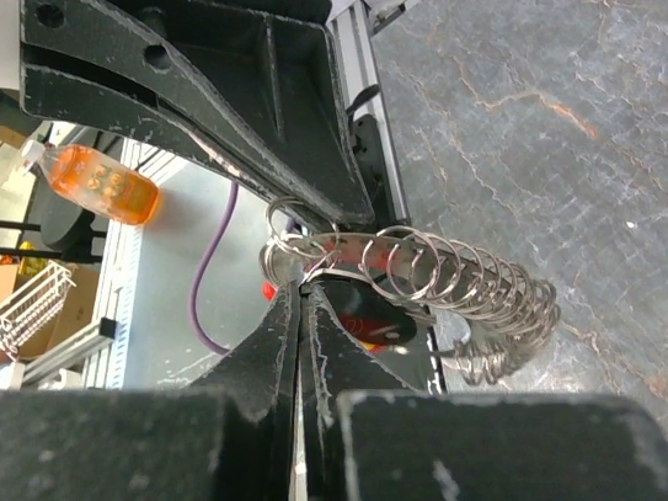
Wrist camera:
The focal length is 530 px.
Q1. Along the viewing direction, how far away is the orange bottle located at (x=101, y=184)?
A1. about 77 cm

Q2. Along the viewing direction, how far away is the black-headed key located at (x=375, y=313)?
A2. about 17 cm

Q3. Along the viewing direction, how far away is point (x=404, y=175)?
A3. about 53 cm

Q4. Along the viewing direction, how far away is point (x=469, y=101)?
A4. about 51 cm

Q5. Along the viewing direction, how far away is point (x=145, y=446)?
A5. about 3 cm

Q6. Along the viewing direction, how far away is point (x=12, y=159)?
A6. about 424 cm

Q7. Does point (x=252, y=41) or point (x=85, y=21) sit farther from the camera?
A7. point (x=252, y=41)

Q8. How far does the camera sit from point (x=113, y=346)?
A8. about 77 cm

